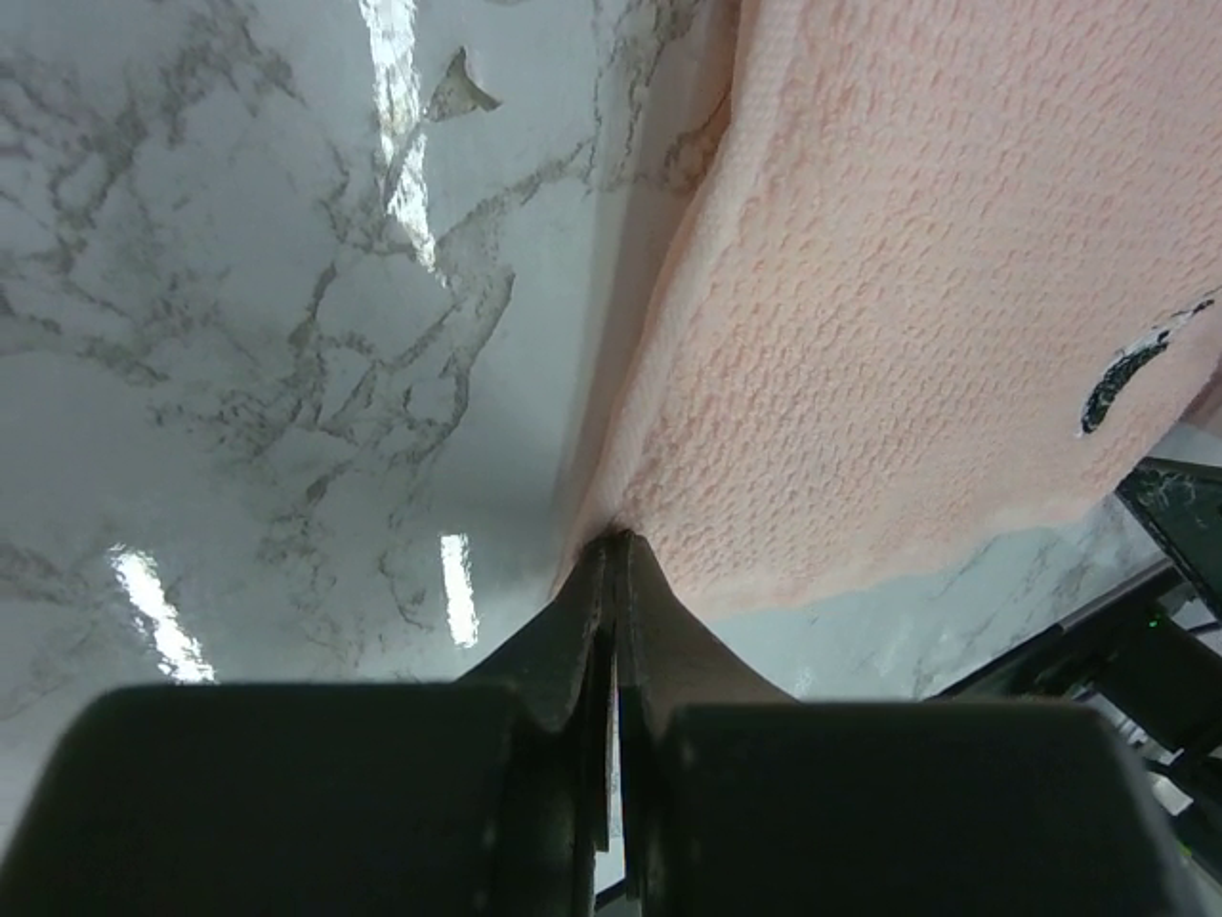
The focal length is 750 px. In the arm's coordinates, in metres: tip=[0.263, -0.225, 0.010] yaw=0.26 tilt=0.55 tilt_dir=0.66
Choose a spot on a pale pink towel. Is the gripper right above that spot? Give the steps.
Pale pink towel: at (957, 205)
Going straight down, the gripper lands at: (612, 553)
Offset right in the picture ≈ 0.071 m
Offset up in the picture ≈ 0.058 m
Picture right, in the arm's axes = (cos(yaw), sin(yaw)) = (cos(0.26), sin(0.26)) = (0.966, 0.257)
Picture up, in the arm's axes = (-sin(yaw), cos(yaw)) = (-0.257, 0.966)
Move = offset right × picture right + offset up × picture up = 0.071 × (0.966, 0.257) + 0.058 × (-0.257, 0.966) = (0.054, 0.074) m
Goal = tip + move = (0.263, -0.225) + (0.054, 0.074) = (0.317, -0.151) m
Distance to move = √(0.054² + 0.074²) = 0.092 m
Lined up (within 0.02 m)? 0.092 ≥ 0.02, so no
